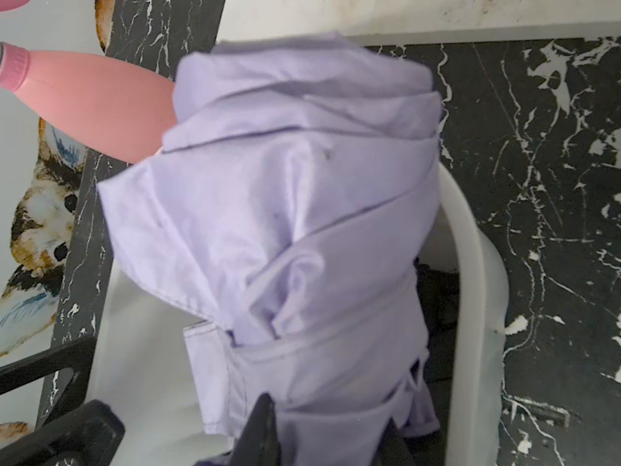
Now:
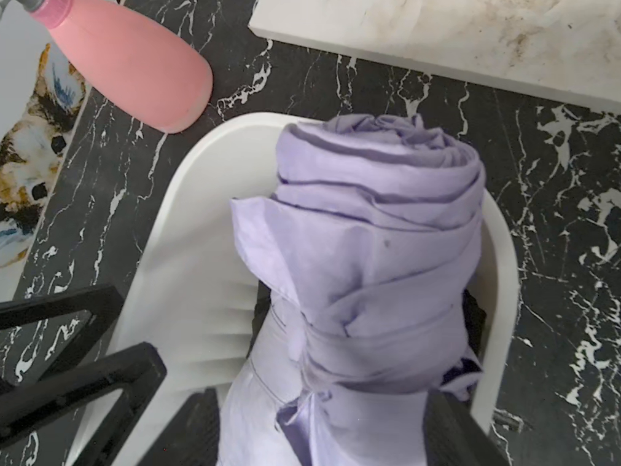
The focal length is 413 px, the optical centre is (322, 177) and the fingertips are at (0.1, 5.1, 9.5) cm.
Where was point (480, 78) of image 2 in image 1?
[455, 36]
